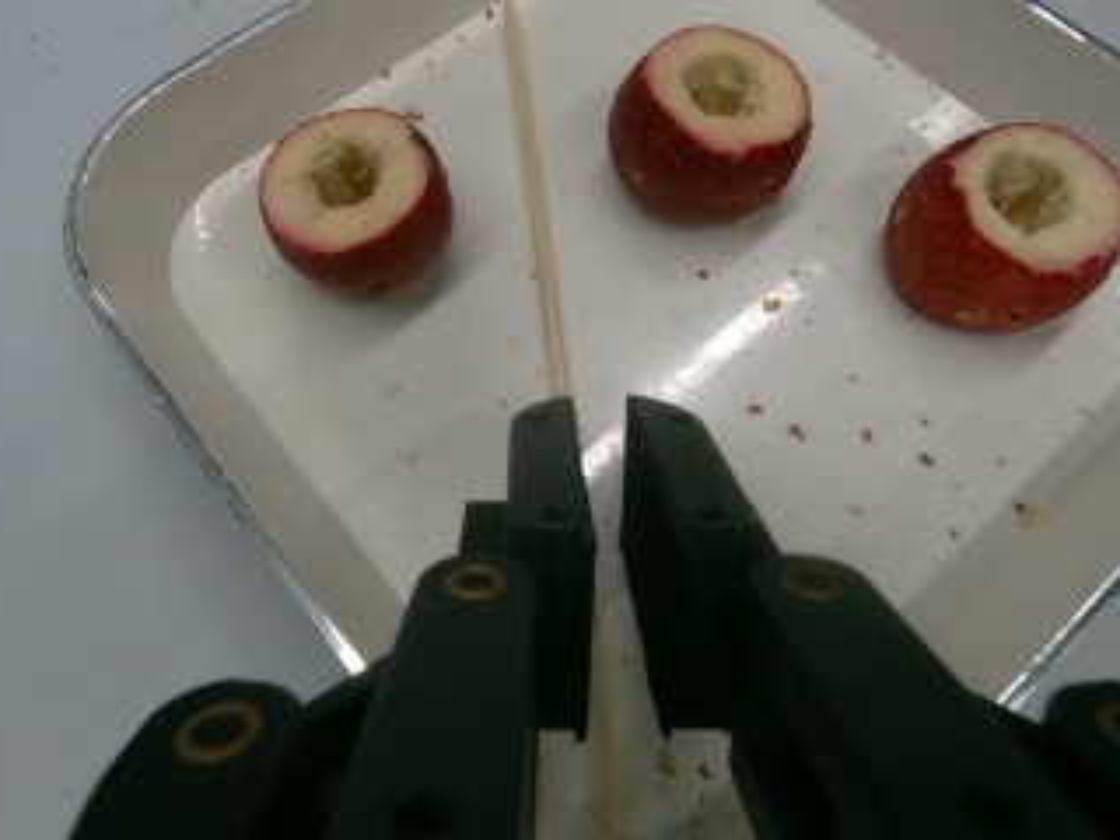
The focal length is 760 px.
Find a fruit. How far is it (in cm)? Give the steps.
Pixel: (1009, 218)
Opposite edges: (1008, 127), (1008, 330)
Apparent size = 330 - 127 = 203 px
Real size ≈ 3.0 cm
Depth = focal length × real size / apparent size = 760 × 3.0 / 203 = 11.2 cm
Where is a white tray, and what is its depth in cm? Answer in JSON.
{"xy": [967, 463], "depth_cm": 11.5}
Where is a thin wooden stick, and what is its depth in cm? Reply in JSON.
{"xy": [561, 383], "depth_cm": 12.0}
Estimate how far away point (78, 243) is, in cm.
11.4
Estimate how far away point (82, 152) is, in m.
0.145
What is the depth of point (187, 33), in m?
0.156
